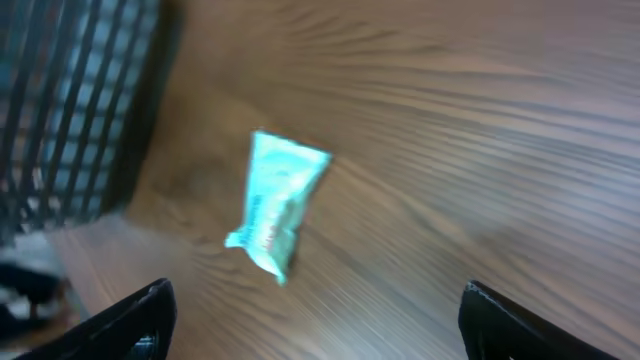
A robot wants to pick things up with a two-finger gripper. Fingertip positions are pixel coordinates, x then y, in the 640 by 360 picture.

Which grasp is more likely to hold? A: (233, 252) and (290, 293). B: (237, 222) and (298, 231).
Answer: B

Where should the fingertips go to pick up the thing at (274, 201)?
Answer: [[243, 187], [305, 217]]

